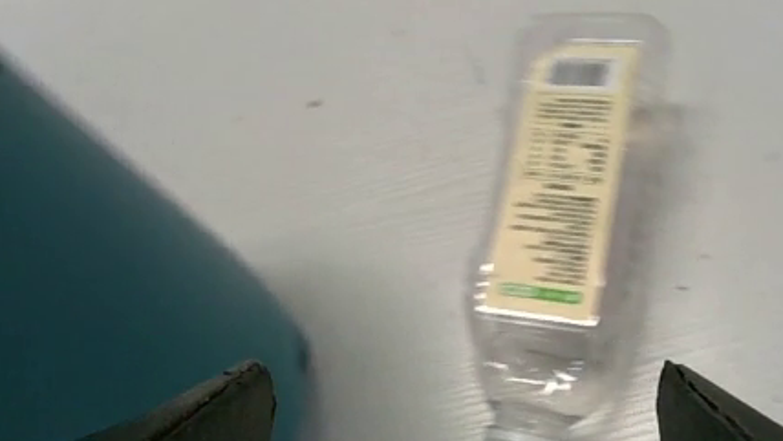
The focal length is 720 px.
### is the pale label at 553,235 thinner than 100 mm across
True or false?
True

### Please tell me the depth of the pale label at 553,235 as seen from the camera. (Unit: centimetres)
Depth: 32.1 cm.

